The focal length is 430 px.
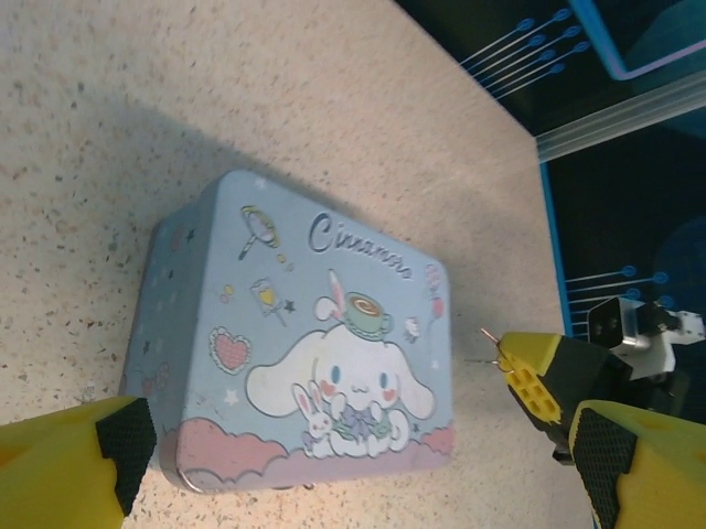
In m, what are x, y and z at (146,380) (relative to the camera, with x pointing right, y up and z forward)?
(-0.087, -0.049, 0.180)

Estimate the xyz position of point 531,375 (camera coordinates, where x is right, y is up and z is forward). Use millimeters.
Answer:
(126, -79, 302)

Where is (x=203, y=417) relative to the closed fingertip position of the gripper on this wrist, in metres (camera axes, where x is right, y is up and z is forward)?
(-0.054, -0.020, 0.059)

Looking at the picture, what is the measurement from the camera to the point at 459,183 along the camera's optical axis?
0.506 meters

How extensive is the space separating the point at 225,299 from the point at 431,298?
145 mm

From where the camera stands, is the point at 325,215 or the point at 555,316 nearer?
the point at 325,215

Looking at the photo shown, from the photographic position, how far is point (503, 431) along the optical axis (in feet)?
1.511

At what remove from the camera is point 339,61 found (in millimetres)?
384

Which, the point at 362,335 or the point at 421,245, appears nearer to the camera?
the point at 362,335

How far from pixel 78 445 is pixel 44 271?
0.152 metres

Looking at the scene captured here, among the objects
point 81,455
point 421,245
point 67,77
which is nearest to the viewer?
point 81,455

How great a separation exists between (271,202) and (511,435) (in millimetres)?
410

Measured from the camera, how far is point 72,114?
0.211 m

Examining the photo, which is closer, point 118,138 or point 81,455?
point 81,455

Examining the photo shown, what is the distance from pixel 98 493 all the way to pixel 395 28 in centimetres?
50.8

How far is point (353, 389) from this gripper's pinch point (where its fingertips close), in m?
0.118

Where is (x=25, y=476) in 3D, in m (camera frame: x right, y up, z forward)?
(-0.047, -0.031, 0.061)

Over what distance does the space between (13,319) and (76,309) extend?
0.92 inches

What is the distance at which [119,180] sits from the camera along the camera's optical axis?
0.726ft

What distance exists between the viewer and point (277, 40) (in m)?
0.330

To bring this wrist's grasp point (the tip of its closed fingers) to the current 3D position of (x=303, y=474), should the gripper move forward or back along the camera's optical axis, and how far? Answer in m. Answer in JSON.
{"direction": "forward", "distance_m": 0.084}

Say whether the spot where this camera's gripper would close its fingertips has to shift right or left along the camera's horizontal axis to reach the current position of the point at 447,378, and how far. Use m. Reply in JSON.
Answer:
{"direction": "right", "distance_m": 0.058}

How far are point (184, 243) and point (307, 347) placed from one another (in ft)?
0.234

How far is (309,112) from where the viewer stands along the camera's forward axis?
339 millimetres

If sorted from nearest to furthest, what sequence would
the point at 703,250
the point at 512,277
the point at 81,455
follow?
the point at 81,455 → the point at 512,277 → the point at 703,250

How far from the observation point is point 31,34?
206 mm

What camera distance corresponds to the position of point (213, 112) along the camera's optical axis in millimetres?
273
